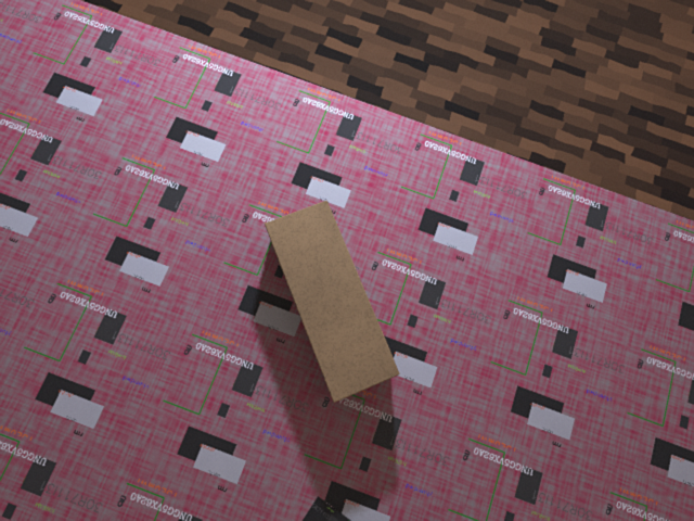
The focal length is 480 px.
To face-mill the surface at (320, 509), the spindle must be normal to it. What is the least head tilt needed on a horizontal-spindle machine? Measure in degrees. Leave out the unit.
82
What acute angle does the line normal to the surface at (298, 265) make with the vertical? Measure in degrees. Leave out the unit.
0
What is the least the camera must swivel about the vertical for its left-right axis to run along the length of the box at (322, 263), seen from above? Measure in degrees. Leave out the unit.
68
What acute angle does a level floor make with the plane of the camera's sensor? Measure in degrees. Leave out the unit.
13
